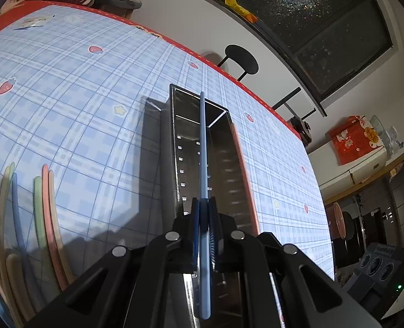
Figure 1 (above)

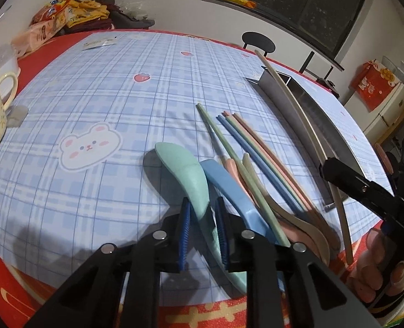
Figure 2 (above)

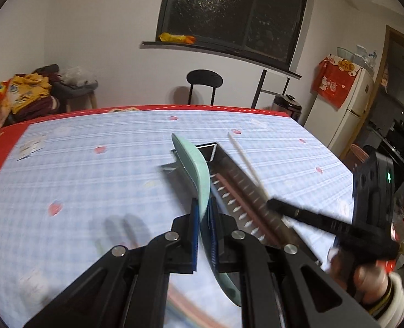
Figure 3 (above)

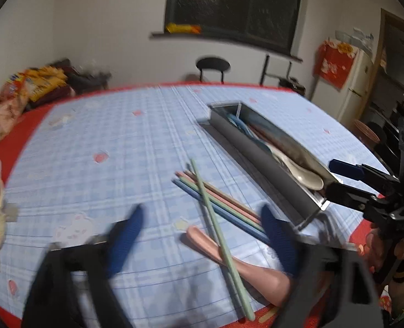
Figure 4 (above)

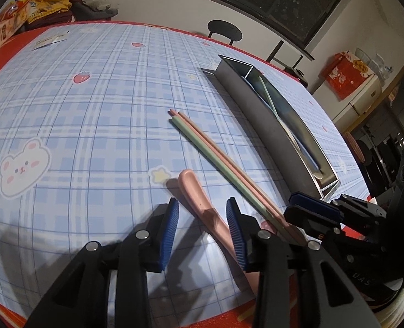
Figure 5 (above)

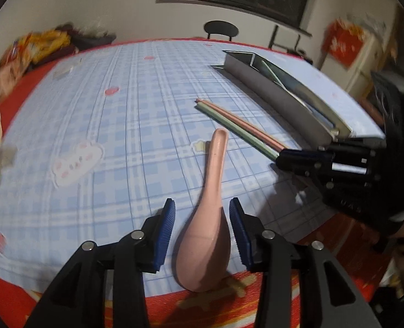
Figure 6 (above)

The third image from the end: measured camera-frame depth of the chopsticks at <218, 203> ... 20.9 cm
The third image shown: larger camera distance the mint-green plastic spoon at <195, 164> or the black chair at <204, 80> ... The black chair
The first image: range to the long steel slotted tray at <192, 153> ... 21.4 cm
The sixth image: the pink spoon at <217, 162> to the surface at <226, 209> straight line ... 4.5 cm
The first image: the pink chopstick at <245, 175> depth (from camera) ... 18.9 cm
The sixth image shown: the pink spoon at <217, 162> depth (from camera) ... 15.5 cm
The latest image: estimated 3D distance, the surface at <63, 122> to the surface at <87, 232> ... 16.6 cm
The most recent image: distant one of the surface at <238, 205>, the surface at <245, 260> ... The surface at <238, 205>
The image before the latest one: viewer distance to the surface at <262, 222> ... 15.6 cm
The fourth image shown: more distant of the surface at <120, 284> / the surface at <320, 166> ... The surface at <320, 166>
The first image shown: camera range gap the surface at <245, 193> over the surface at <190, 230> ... 9.6 cm
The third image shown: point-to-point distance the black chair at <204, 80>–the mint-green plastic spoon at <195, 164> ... 106.8 cm
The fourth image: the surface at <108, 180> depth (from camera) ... 21.9 cm
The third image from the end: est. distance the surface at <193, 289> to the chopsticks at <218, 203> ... 11.1 cm
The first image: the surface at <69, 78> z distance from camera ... 14.3 cm
